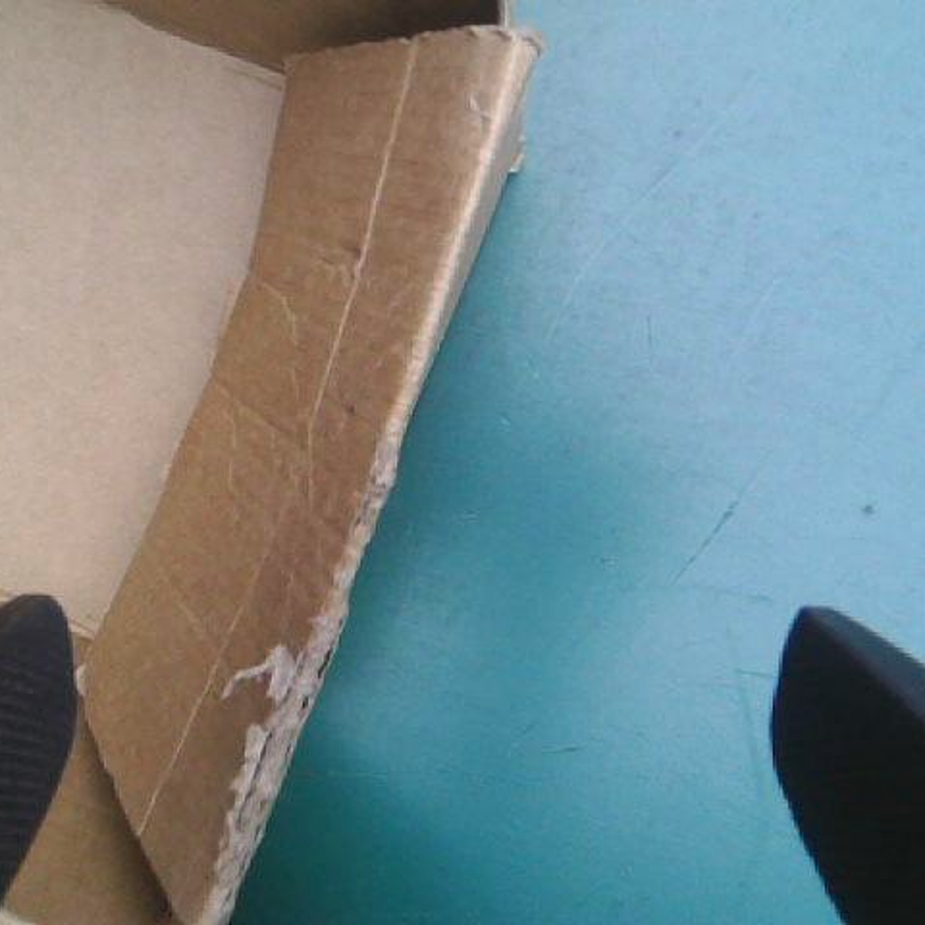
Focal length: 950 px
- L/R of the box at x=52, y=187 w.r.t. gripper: Left.
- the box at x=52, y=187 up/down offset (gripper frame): Up: 3.7 cm.
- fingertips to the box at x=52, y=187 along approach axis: 18.0 cm.
